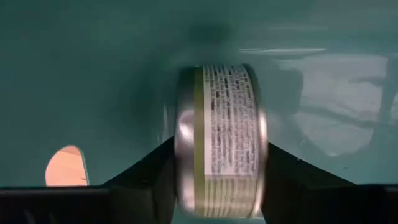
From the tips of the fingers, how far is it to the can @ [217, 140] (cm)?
4
